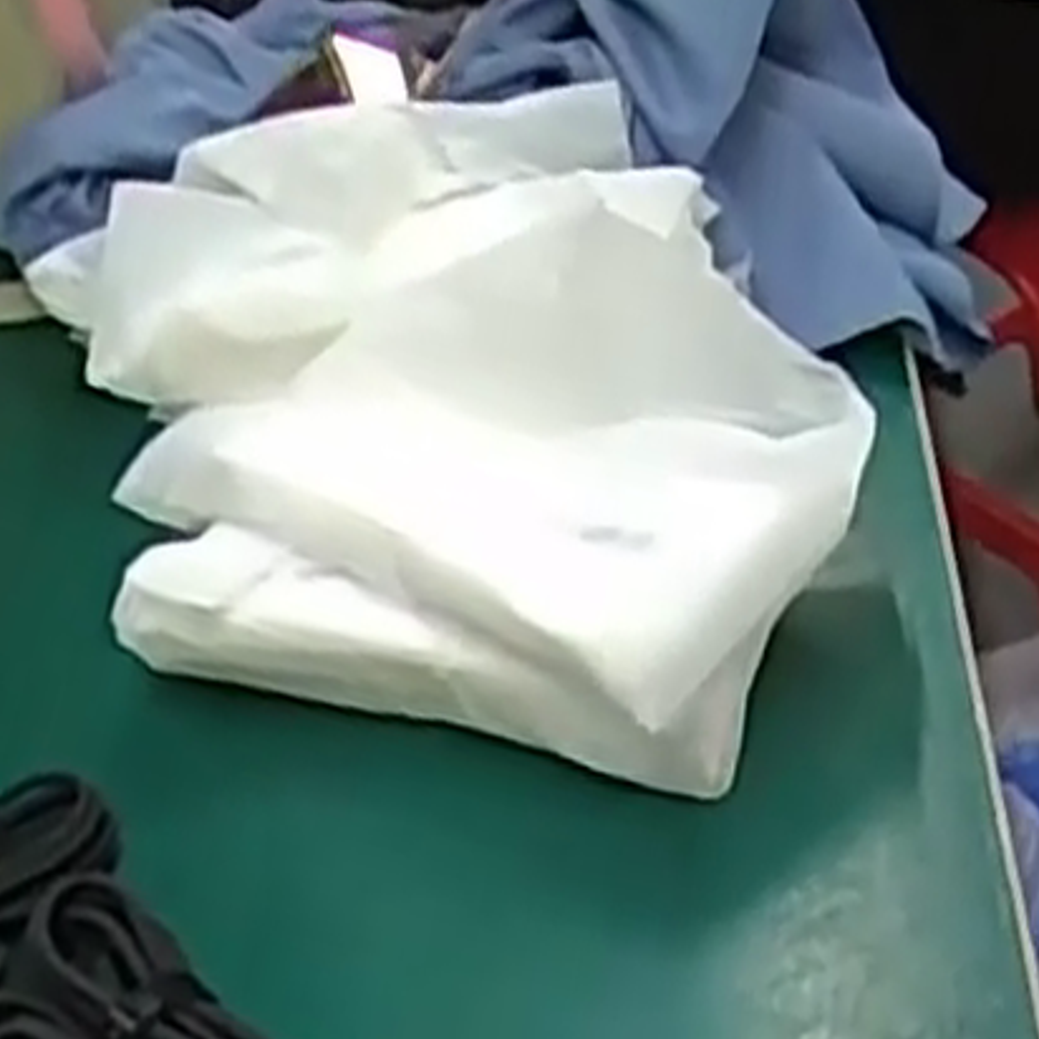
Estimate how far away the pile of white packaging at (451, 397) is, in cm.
64.5
